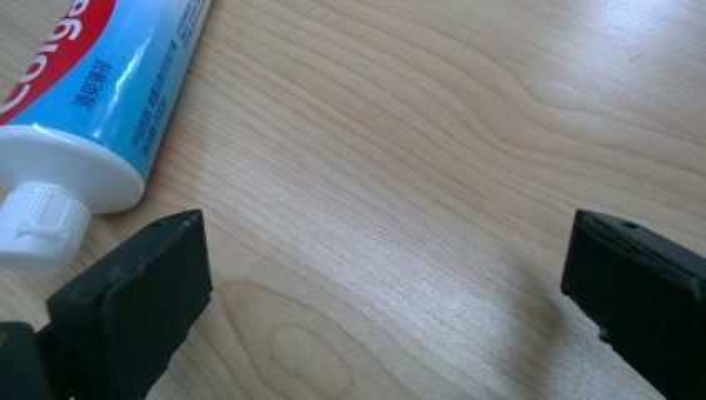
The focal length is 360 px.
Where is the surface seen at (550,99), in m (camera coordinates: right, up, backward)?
(0.076, 0.038, -0.137)

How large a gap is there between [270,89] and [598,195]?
0.402 ft

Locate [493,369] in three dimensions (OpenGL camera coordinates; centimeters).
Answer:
(3.7, -4.4, -9.4)

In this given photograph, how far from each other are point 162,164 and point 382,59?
94 millimetres

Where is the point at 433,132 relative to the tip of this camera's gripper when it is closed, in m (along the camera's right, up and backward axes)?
(0.021, 0.031, -0.018)

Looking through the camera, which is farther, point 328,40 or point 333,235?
point 328,40

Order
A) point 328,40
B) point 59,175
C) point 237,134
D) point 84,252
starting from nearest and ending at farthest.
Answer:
point 59,175
point 84,252
point 237,134
point 328,40

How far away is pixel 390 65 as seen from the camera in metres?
0.147

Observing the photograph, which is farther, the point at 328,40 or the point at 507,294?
the point at 328,40

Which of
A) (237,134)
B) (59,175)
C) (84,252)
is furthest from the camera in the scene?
(237,134)

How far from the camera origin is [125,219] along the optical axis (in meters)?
0.116

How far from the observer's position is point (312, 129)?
0.132 meters

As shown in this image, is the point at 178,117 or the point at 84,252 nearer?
the point at 84,252

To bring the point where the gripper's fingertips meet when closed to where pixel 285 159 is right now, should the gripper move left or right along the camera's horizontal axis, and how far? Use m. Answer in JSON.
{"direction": "left", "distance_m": 0.032}

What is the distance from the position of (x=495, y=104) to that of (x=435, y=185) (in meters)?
0.044

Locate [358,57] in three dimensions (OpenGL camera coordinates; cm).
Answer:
(0.3, 5.9, -15.0)

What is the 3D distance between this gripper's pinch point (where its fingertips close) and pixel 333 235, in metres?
0.015

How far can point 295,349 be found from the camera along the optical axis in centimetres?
9.7

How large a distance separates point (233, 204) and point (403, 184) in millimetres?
56

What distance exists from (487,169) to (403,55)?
0.061 m

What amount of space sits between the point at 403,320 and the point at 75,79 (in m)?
0.109

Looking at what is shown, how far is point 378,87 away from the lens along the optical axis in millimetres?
141

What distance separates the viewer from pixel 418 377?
94 millimetres

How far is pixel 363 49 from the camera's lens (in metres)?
0.152

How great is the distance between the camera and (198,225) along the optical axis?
3.09 inches

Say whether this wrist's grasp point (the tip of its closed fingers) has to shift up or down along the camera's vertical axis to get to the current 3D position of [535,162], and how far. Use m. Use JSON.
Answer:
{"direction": "up", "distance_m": 0.019}

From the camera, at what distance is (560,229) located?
0.112 metres
